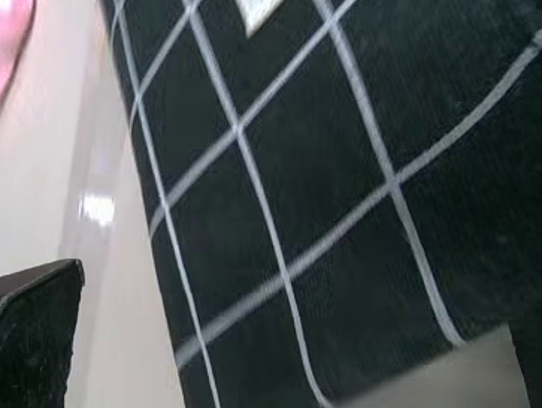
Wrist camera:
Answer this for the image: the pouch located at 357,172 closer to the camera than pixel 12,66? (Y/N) Y
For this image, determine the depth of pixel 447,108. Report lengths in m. Around 0.088 m
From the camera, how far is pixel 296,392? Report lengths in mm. Around 120 mm
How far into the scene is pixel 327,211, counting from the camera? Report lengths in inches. Around 4.4 in
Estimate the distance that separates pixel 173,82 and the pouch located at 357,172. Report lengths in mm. Around 89 mm
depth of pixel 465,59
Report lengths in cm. Around 8.6 cm
